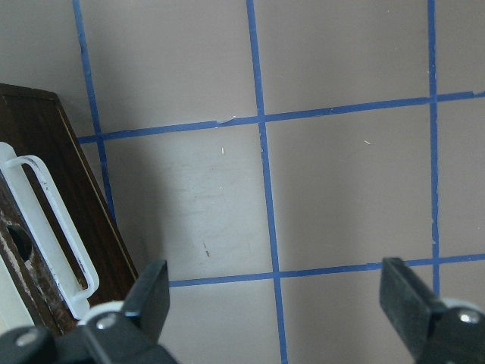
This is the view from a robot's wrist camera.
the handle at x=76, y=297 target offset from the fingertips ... 20 centimetres left, 13 centimetres down, 19 centimetres forward
